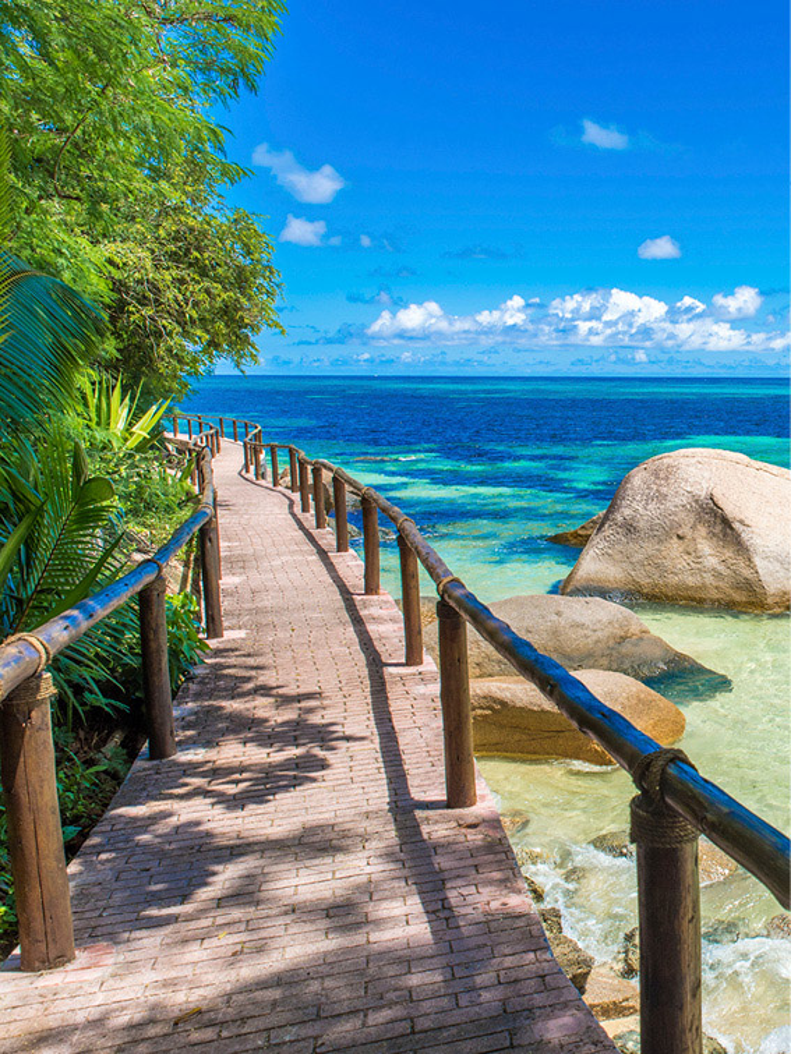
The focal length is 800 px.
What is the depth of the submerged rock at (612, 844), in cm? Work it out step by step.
Edges: (591, 845), (632, 846)
Physical size ≈ 27.1 cm
Apparent size = √((632 − 591)² + (846 − 845)²) = 41 px
Depth = focal length × physical size ÷ apparent size = 800 × 27.1 ÷ 41 = 528.8 cm
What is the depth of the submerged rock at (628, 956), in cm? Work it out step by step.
Edges: (630, 929), (630, 979)
Physical size ≈ 25.7 cm
Apparent size = 979 − 929 = 50 px
Depth = focal length × physical size ÷ apparent size = 800 × 25.7 ÷ 50 = 411.2 cm
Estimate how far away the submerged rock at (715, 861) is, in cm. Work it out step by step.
Edges: (702, 837), (702, 885)
Physical size ≈ 30.3 cm
Apparent size = 885 − 837 = 48 px
Depth = focal length × physical size ÷ apparent size = 800 × 30.3 ÷ 48 = 505.0 cm
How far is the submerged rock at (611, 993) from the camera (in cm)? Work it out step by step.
Edges: (582, 994), (639, 994)
Physical size ≈ 26.2 cm
Apparent size = 639 − 582 = 57 px
Depth = focal length × physical size ÷ apparent size = 800 × 26.2 ÷ 57 = 367.7 cm
